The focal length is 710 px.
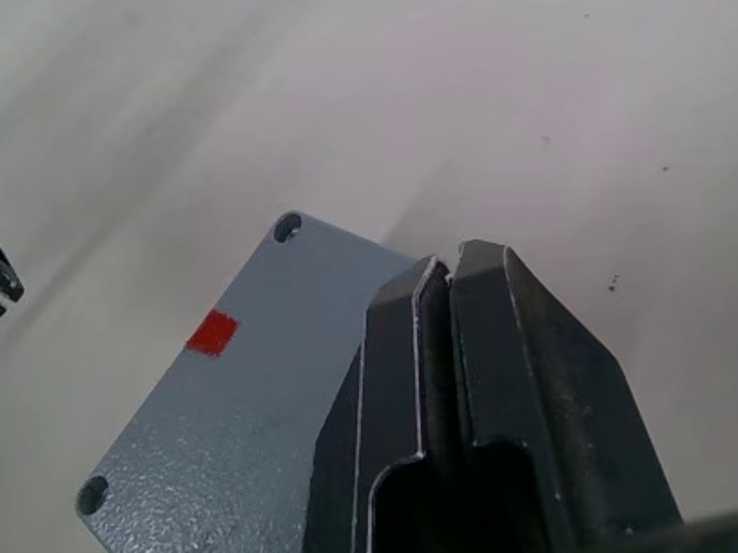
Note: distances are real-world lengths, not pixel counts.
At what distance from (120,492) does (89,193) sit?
0.16m

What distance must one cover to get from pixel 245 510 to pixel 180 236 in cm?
13.4

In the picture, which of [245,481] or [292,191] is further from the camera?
[292,191]

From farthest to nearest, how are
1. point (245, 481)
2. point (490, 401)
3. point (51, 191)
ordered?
point (51, 191)
point (245, 481)
point (490, 401)

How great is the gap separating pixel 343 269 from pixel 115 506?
2.14 inches

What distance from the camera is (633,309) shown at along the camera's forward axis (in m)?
0.16

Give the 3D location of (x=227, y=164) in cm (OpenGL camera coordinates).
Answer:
(-4.6, 3.7, -23.5)

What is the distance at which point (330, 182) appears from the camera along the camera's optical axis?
21.3 centimetres

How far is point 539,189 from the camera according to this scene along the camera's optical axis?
0.19 meters

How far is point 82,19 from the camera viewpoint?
1.094ft

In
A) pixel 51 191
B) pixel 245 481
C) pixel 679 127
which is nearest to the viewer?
pixel 245 481

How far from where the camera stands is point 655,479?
61 mm

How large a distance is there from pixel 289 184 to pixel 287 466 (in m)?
0.13

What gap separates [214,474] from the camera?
11.2cm

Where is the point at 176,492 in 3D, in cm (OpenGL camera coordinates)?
(-3.0, -3.3, -11.3)

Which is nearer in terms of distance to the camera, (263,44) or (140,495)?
(140,495)

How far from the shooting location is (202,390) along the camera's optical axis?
12.4cm

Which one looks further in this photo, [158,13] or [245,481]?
[158,13]

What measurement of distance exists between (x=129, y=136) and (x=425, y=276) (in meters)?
0.20

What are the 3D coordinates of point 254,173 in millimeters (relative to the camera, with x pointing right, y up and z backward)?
(-36, 33, -228)

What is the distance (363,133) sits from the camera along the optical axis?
0.724 ft

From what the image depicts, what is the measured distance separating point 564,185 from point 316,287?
8.6 cm

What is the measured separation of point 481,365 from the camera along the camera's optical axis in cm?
6.9
